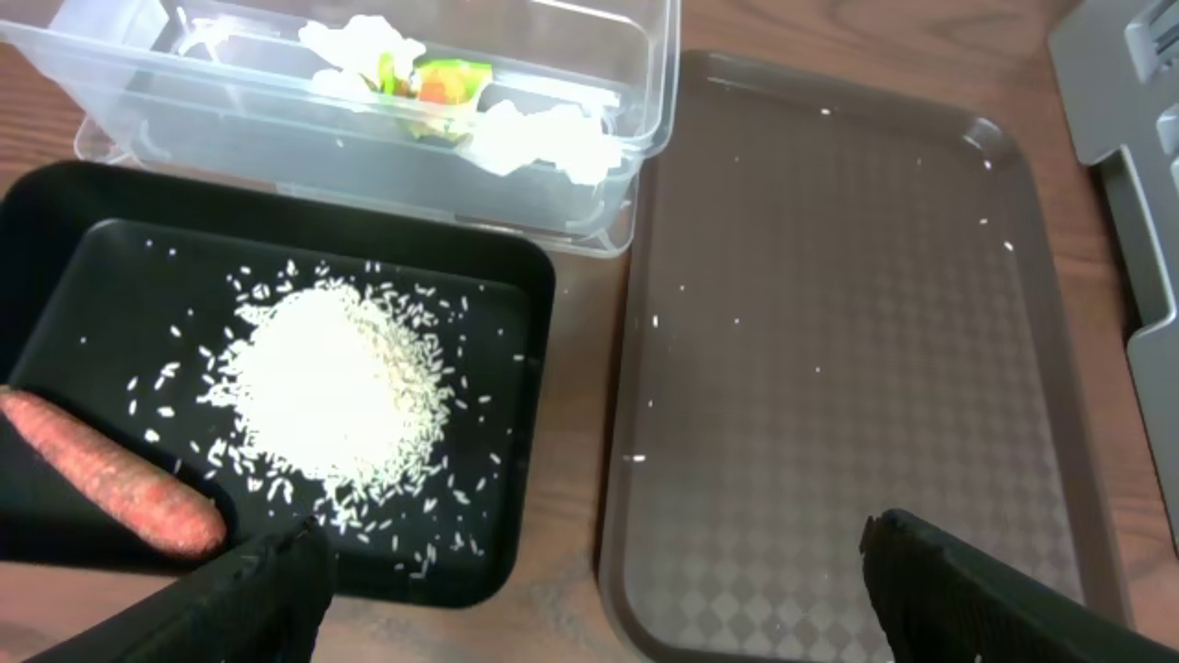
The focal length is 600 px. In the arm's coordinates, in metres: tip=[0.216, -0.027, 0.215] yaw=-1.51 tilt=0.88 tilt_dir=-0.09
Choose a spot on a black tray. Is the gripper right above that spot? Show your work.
Black tray: at (54, 210)
Spot straight below the gripper: (511, 575)
Gap right in the picture ≈ -0.251 m
Gap up in the picture ≈ 0.175 m
Picture right, in the arm's axes = (cos(yaw), sin(yaw)) = (cos(-1.51), sin(-1.51)) = (0.061, -0.998)
Picture up, in the arm's axes = (-sin(yaw), cos(yaw)) = (0.998, 0.061)
Move = gap right × picture right + gap up × picture up = -0.251 × (0.061, -0.998) + 0.175 × (0.998, 0.061) = (0.159, 0.261) m
Target = tip + move = (0.216, -0.027) + (0.159, 0.261) = (0.375, 0.234) m
Length of the move = √(0.159² + 0.261²) = 0.306 m
Lined up (within 0.02 m)? 0.306 ≥ 0.02, so no
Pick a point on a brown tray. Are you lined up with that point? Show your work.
Brown tray: at (831, 369)
Spot straight below the gripper: (511, 575)
Gap right in the picture ≈ 0.194 m
Gap up in the picture ≈ 0.122 m
Picture right, in the arm's axes = (cos(yaw), sin(yaw)) = (cos(-1.51), sin(-1.51)) = (0.061, -0.998)
Picture up, in the arm's axes = (-sin(yaw), cos(yaw)) = (0.998, 0.061)
Move = gap right × picture right + gap up × picture up = 0.194 × (0.061, -0.998) + 0.122 × (0.998, 0.061) = (0.134, -0.186) m
Target = tip + move = (0.216, -0.027) + (0.134, -0.186) = (0.350, -0.213) m
Length of the move = √(0.134² + (-0.186)²) = 0.229 m
Lined up (within 0.02 m)? 0.229 ≥ 0.02, so no
